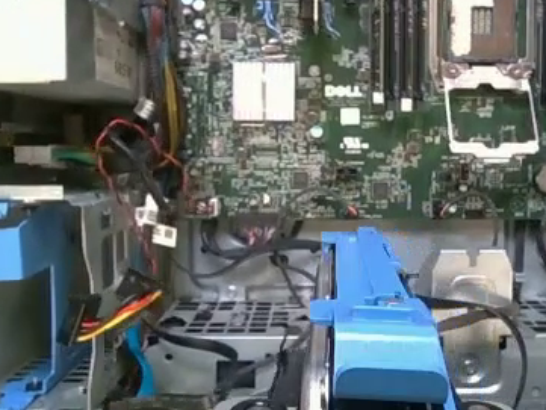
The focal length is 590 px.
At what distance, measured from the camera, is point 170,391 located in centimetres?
36.8

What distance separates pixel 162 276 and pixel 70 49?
183mm

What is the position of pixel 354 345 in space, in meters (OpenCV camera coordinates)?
(0.014, 0.024, 0.101)

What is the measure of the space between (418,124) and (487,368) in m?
0.17

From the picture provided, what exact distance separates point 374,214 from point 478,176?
0.08 m

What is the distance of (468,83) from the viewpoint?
16.17 inches

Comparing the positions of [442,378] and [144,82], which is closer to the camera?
[442,378]

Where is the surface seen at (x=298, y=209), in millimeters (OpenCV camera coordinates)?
(19, 3, 437)

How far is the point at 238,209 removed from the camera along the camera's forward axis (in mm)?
437

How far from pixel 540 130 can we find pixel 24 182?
0.34 m

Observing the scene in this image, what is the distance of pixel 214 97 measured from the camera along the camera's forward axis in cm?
43.1

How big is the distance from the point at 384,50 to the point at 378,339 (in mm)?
348

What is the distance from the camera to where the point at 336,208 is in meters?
0.44

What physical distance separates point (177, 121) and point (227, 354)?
5.68 inches

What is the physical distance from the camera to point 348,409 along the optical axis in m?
0.10

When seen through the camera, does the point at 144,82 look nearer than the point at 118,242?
No

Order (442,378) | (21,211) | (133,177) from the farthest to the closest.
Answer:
(133,177), (21,211), (442,378)

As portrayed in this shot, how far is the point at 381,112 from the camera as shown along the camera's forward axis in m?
0.42

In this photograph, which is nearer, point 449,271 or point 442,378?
point 442,378

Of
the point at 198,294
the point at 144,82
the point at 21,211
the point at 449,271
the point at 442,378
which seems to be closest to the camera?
the point at 442,378

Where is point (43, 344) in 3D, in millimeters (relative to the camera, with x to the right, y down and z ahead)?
(-154, 93, 411)

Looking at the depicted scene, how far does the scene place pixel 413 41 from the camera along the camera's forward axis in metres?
0.42

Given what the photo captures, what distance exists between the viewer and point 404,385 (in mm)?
96
